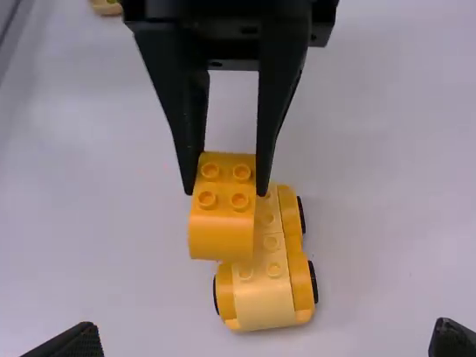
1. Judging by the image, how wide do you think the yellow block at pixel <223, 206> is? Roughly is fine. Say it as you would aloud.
thirty-one millimetres
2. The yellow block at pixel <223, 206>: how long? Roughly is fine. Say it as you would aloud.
fifty-five millimetres
